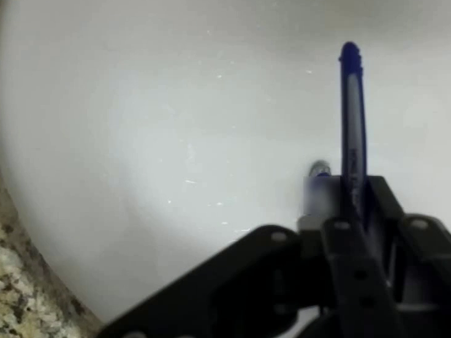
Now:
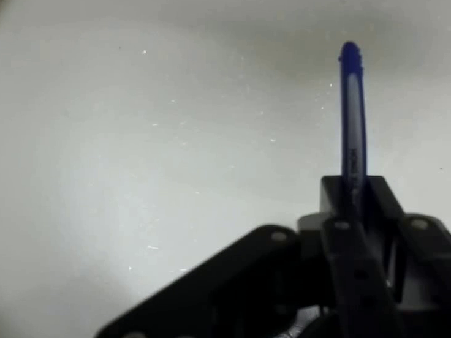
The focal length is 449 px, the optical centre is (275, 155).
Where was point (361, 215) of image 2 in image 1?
on the gripper
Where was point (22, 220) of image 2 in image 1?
[72, 148]
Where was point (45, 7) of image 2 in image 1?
out of view
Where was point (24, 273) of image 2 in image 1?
[76, 200]
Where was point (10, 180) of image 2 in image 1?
[58, 108]
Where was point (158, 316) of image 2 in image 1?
on the gripper
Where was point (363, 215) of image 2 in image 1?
on the gripper
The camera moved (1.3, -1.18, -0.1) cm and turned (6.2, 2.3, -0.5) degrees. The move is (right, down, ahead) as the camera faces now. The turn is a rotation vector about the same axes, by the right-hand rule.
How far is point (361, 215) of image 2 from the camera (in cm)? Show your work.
In image 1: it moves with the camera, so can't triangulate
Depth by eye ≈ 15.6 cm
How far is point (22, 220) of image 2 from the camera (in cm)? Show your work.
In image 1: (72, 148)
Lens distortion: small
Corrected for the turn = (72, 148) rotated by (-6.2, -2.3, 0.5) degrees = (49, 195)
Shift in x = 49 − 22 = 27 px
Pixels from centre = 49 − 275 = -226 px
Depth = (focal length × move right − pixels from centre × move ahead) / shift = (449 × 1.3 − (-226) × (-0.1)) / 27 = (583.7 − 22.6) / 27 = 561.1 / 27 = 20.8 cm
